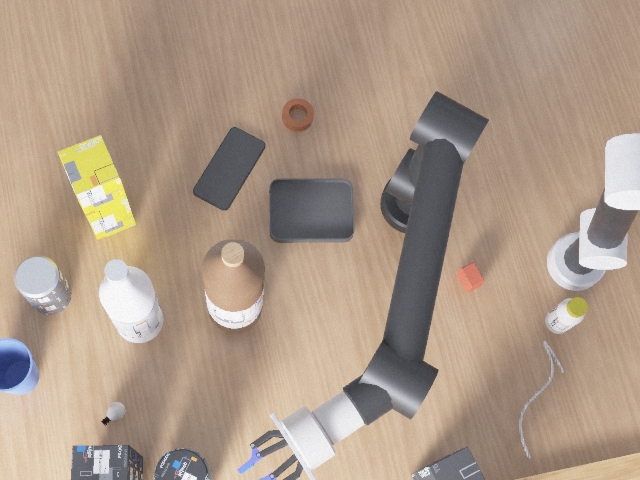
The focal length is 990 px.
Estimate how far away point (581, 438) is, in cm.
158.0
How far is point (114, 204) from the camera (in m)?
1.506
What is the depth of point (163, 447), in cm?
152.9
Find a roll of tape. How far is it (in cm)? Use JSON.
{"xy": [297, 105], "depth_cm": 170.1}
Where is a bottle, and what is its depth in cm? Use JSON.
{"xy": [566, 315], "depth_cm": 154.9}
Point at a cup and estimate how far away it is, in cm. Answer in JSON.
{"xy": [17, 368], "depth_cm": 154.5}
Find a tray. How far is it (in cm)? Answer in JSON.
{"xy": [311, 210], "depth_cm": 165.8}
